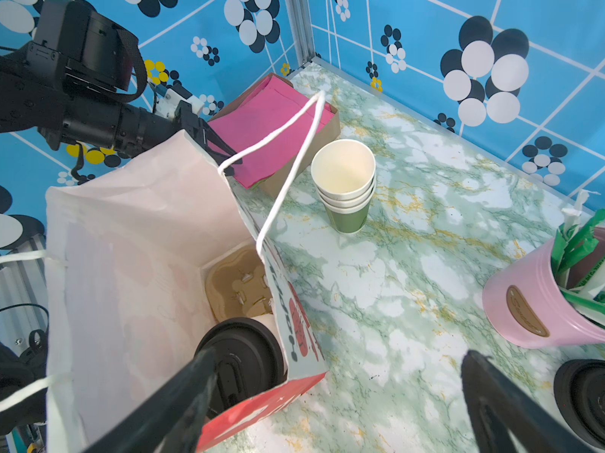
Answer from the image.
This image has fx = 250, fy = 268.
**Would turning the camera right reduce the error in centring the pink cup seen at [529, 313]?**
yes

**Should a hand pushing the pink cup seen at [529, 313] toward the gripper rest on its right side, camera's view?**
yes

